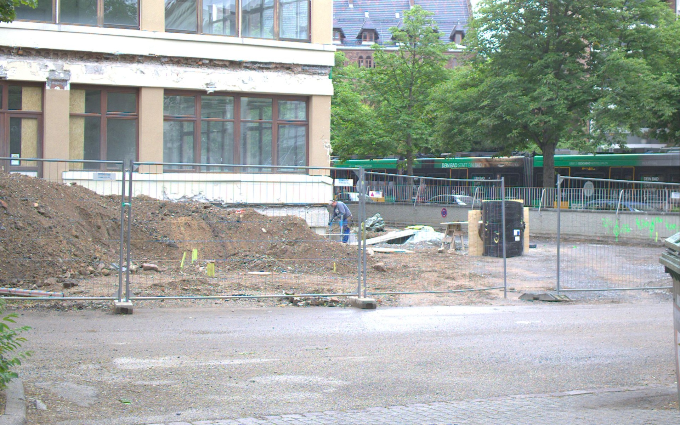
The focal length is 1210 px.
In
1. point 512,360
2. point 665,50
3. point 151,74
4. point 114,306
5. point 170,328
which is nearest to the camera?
point 512,360

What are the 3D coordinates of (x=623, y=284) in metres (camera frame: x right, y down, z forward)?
(5.48, 1.46, 23.32)

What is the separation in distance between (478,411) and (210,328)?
6004mm

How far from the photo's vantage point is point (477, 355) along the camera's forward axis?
12.3 meters

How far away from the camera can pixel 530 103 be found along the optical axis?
46930 millimetres

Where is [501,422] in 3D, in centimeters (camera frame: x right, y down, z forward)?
(116, 151, 859)

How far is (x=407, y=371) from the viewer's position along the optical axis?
1113 cm

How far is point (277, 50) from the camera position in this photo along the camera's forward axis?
38.3m

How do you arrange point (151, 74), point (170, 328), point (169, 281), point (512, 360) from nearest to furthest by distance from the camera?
point (512, 360) < point (170, 328) < point (169, 281) < point (151, 74)

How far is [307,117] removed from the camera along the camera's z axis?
39266 mm

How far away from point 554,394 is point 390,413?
1.67 metres

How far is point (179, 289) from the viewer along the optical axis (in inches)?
744

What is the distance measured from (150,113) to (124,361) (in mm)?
25792

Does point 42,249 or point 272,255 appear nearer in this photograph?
point 42,249

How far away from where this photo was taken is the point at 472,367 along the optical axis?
11417mm

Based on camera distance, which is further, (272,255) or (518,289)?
(272,255)

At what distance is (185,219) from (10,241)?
5724 mm

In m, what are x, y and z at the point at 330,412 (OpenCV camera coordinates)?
(-0.05, 1.48, 8.86)

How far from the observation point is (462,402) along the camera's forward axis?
9415 millimetres

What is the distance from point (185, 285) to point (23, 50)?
17390 mm

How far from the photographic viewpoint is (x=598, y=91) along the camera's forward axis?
50.2 meters

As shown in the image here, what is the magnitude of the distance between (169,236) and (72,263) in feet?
15.2

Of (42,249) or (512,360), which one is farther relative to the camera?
(42,249)
